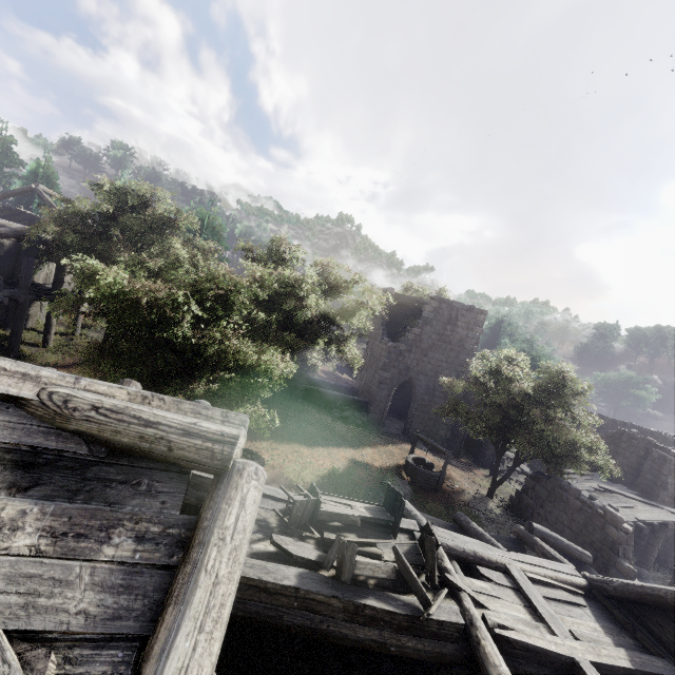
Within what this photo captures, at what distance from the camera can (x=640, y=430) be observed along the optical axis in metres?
30.3

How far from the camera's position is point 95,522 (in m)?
2.62

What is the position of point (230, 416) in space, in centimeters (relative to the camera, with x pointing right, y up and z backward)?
(-121, -89, -383)

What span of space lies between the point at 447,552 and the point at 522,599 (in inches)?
67.3

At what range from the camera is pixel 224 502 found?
2812mm

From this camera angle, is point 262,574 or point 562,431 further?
point 562,431

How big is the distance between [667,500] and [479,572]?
19.7 m

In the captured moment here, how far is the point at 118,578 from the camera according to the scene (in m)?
2.42

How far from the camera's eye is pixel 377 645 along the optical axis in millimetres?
5812

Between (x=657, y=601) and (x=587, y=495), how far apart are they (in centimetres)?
1189

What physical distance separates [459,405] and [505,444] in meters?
3.12

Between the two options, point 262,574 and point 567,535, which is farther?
point 567,535

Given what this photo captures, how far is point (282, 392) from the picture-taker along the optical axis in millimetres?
21484

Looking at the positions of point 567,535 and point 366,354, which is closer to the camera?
point 567,535

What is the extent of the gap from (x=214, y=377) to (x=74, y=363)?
1249 centimetres

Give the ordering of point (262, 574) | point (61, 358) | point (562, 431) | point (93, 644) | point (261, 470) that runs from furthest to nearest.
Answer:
point (61, 358) → point (562, 431) → point (262, 574) → point (261, 470) → point (93, 644)

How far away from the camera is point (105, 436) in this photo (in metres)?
3.01

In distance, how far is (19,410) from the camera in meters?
2.99

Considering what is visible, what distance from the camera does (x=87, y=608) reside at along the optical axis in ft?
7.36

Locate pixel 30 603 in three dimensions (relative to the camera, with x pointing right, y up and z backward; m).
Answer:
(-1.96, -1.69, -2.15)

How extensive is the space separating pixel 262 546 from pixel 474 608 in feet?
13.9

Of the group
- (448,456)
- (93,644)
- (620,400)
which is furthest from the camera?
(620,400)

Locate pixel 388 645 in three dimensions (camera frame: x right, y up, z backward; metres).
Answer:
(0.88, -5.32, -5.82)
